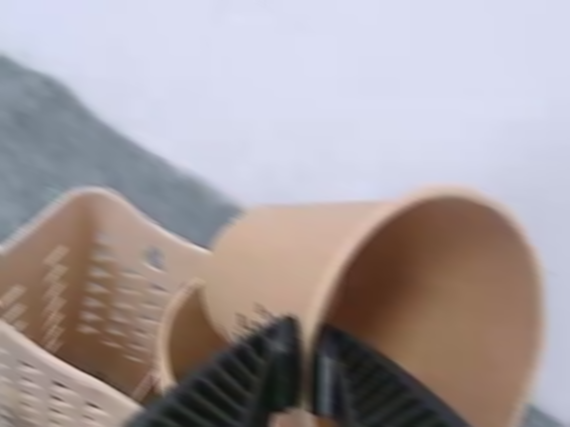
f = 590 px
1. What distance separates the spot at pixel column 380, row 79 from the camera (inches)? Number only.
16.5
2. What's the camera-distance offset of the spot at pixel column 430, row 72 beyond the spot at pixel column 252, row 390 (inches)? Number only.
11.7
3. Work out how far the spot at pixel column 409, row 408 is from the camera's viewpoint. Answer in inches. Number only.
3.8
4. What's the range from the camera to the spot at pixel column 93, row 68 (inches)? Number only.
20.7
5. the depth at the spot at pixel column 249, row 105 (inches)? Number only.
18.5
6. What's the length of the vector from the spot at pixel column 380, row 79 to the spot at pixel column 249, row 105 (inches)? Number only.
4.3
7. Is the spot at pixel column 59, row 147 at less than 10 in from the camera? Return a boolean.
False
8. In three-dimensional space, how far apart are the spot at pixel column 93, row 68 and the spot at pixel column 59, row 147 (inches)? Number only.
3.0
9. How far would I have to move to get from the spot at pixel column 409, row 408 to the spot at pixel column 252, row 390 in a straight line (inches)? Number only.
1.1
